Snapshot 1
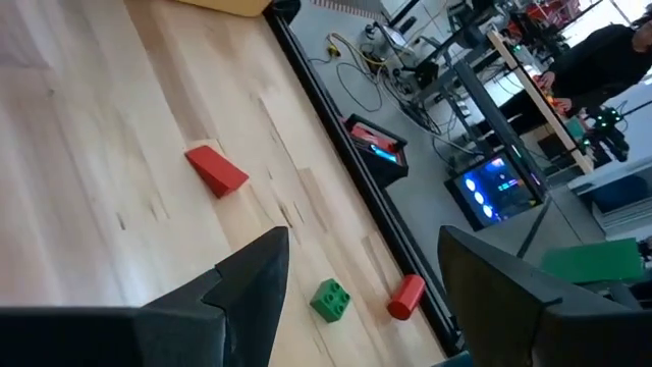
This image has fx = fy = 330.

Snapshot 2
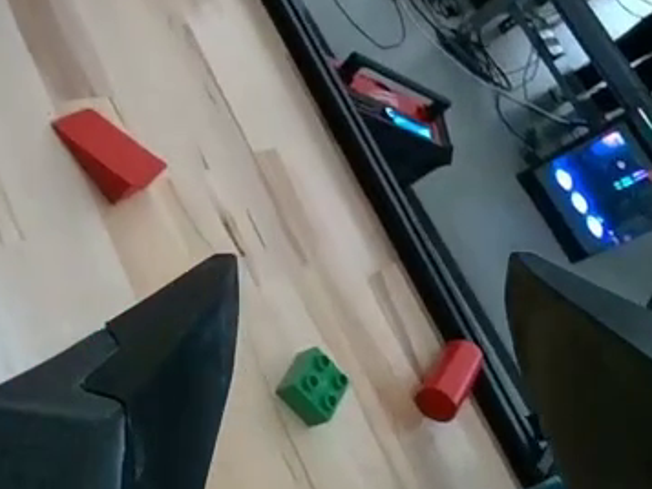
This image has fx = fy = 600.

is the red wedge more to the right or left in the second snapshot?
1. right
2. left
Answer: 2.
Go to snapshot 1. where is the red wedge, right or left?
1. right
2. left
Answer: 2.
